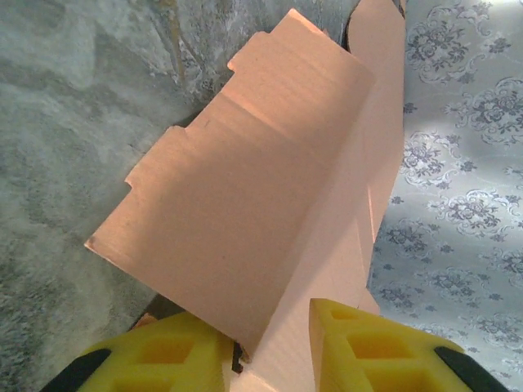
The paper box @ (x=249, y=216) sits 0.032 m from the gripper's fingertips.
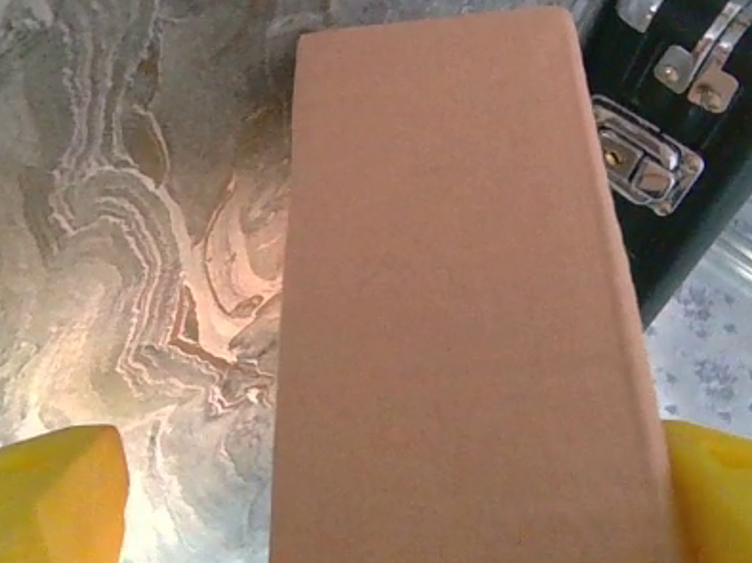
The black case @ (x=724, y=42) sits 0.166 m from the gripper's fingertips.
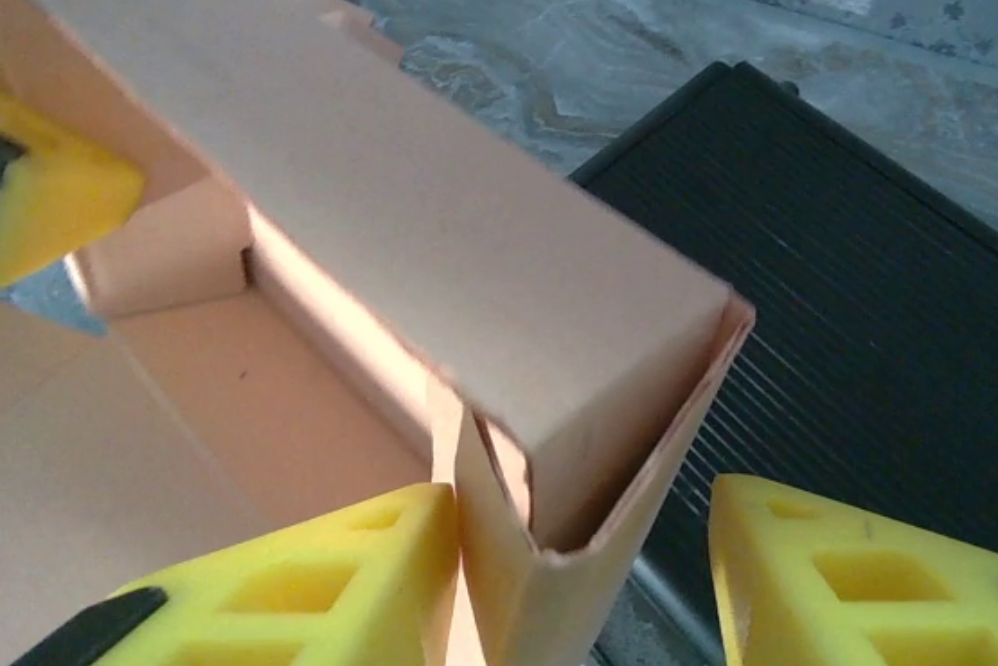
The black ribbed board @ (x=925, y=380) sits 0.212 m from the gripper's fingertips.
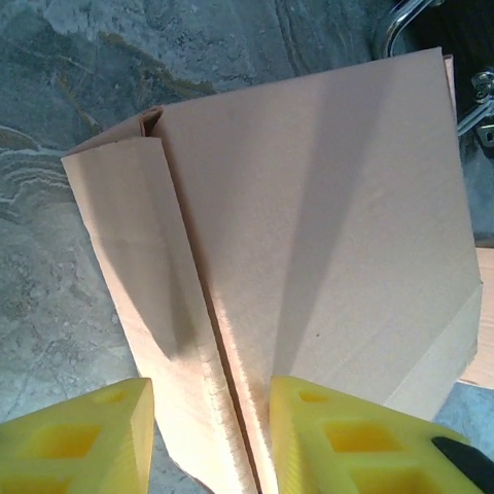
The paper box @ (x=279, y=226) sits 0.043 m from the gripper's fingertips.
